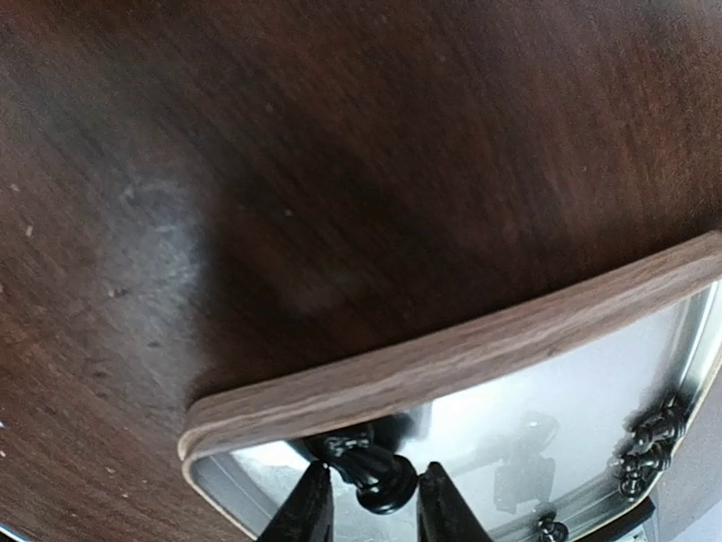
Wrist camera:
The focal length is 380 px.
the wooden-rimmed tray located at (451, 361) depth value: 7.4 cm
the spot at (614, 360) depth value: 10.2 cm
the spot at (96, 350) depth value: 7.1 cm
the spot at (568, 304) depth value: 7.7 cm
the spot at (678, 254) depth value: 7.8 cm
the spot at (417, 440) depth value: 10.1 cm
